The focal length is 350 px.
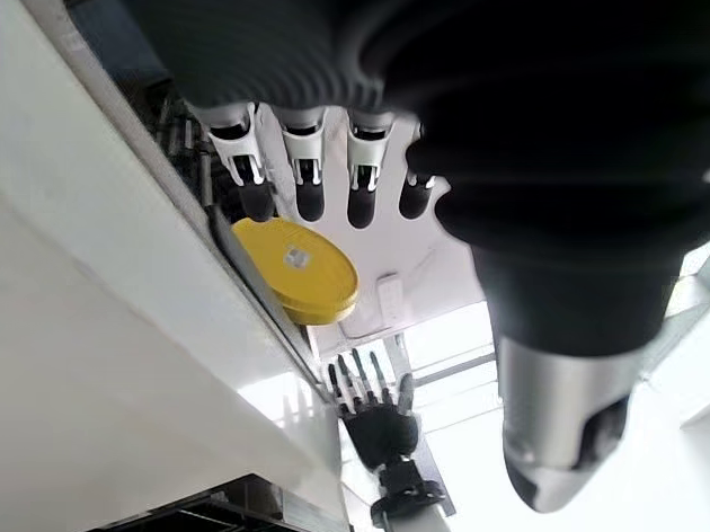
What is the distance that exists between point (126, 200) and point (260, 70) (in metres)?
0.078

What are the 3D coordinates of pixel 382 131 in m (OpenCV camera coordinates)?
(0.011, -0.054, 0.147)

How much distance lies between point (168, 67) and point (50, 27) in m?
0.062

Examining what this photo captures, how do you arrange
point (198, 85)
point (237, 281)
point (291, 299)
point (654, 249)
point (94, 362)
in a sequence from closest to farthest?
point (654, 249) < point (198, 85) < point (94, 362) < point (237, 281) < point (291, 299)

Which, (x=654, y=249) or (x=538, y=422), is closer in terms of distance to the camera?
(x=654, y=249)

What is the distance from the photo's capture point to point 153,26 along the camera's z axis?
0.066 meters

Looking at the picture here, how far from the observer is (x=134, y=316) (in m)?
0.117

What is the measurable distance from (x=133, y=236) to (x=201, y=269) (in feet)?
0.155

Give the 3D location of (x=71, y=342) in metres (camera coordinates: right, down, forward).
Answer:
(-0.101, 0.027, 0.126)

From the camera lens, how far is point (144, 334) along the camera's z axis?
0.125 metres

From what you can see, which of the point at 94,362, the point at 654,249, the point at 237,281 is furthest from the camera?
the point at 237,281

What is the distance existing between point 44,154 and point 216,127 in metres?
0.052

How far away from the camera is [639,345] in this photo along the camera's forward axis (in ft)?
0.216

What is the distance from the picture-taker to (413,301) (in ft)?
3.670

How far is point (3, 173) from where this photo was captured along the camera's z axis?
81mm

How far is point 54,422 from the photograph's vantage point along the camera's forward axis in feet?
0.592

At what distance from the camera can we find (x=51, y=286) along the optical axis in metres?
0.104

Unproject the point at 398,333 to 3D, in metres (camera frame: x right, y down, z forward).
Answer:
(0.151, 0.239, 1.223)

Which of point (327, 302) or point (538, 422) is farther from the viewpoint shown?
point (327, 302)

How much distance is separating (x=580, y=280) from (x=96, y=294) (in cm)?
12.6

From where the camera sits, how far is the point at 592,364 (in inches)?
2.70

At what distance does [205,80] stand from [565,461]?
0.120m
